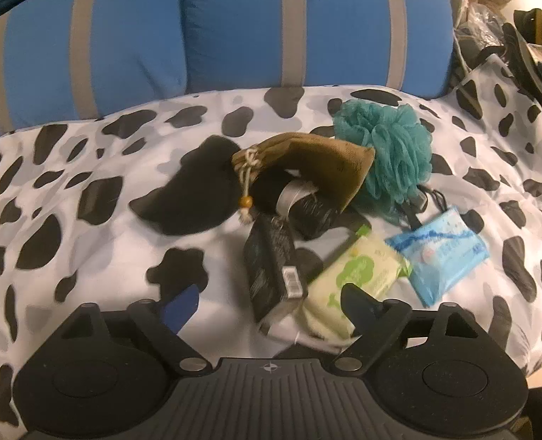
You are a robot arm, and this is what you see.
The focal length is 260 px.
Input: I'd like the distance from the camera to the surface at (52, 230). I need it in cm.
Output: around 23.9 cm
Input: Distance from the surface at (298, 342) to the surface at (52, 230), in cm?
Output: around 30.5 cm
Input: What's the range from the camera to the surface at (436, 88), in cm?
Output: around 47.0 cm
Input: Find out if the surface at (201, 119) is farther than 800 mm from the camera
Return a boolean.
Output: false
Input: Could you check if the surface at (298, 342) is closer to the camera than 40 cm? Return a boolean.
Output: true
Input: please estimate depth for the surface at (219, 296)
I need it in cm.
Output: around 20.5 cm
